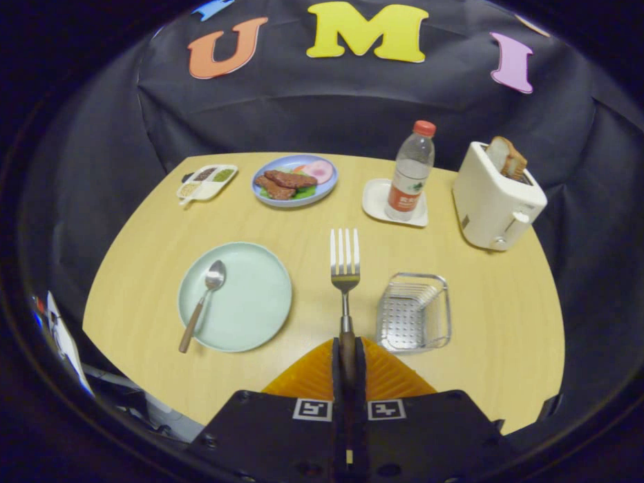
depth from camera for the tabletop located at column 488, row 324
Answer in centimeters. Format: JSON
Answer:
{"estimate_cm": 27.2}
In this picture, how far from the camera is the plate located at column 248, row 306? Answer in centimeters. Format: JSON
Answer:
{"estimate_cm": 32.8}
From this vantage point, how far off is the point at column 231, row 361? Answer in centimeters. Format: JSON
Answer:
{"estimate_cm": 27.1}
